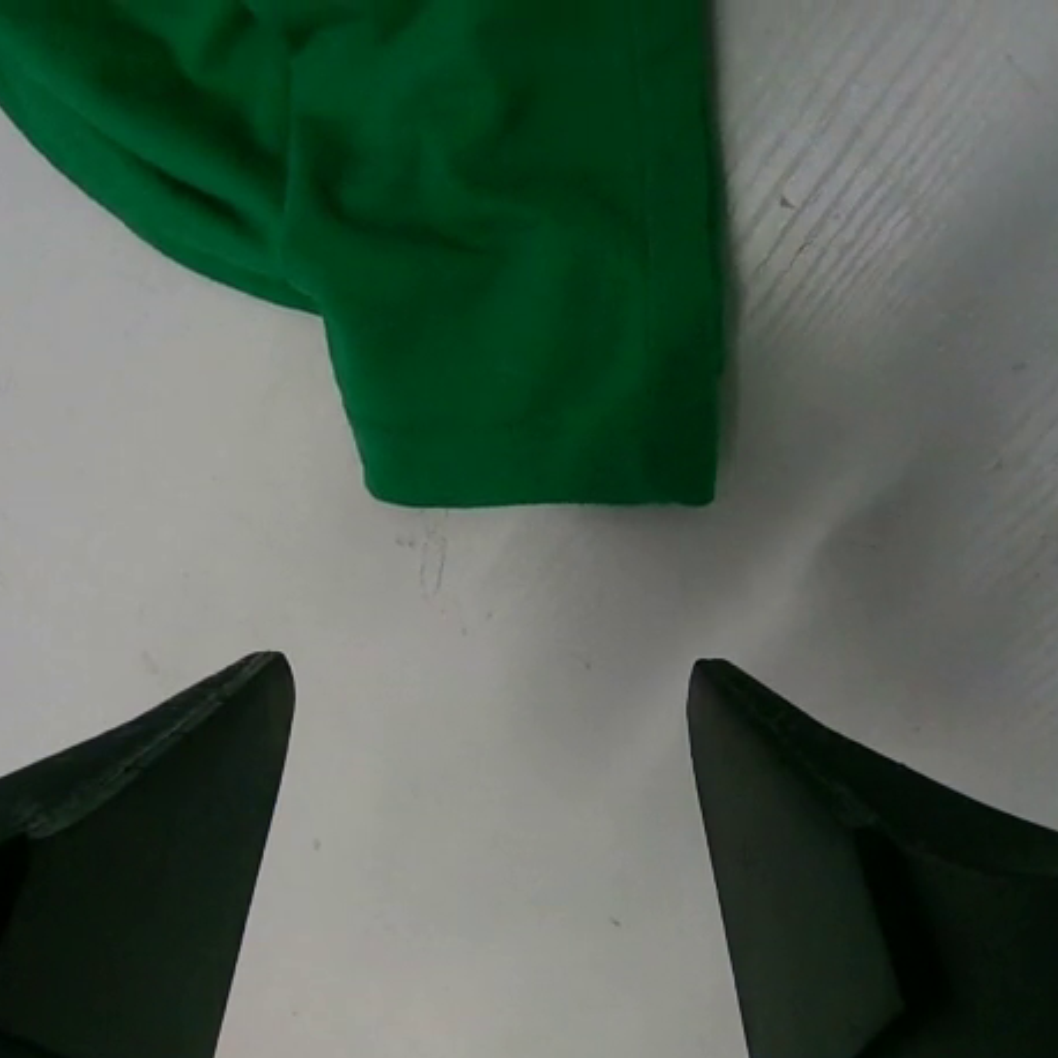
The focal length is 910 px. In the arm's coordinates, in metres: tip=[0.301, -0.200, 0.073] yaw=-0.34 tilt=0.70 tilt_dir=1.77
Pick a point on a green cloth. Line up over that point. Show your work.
Green cloth: pixel (477, 183)
Spot straight below the gripper: (600, 577)
Gap right in the image ≈ -0.019 m
Gap up in the image ≈ 0.079 m
Image right, in the arm's axes = (cos(yaw), sin(yaw)) = (cos(-0.34), sin(-0.34)) = (0.943, -0.333)
Image up, in the arm's axes = (-sin(yaw), cos(yaw)) = (0.333, 0.943)
Move = gap right · image right + gap up · image up = -0.019 · (0.943, -0.333) + 0.079 · (0.333, 0.943) = (0.008, 0.081) m
Target = tip + move = (0.301, -0.200) + (0.008, 0.081) = (0.309, -0.119) m
Length of the move = √(0.008² + 0.081²) = 0.081 m
Lined up already (within 0.02 m)? 0.081 ≥ 0.02, so no
